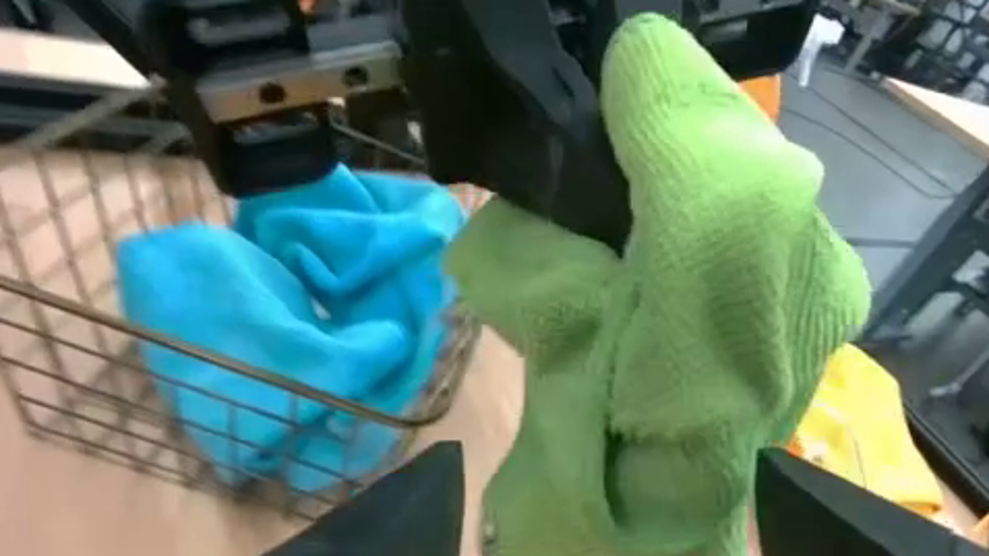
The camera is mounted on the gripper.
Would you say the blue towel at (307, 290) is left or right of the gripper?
Left
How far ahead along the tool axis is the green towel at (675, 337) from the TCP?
~0.5 cm
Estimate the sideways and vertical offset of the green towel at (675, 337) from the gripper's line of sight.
Right by 0.9 cm and up by 2.0 cm
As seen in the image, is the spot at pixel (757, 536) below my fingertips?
Yes
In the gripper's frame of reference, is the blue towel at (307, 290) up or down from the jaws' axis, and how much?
Down by 5.6 cm
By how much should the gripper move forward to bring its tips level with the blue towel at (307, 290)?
~31.6 cm
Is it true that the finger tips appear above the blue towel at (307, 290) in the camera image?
No
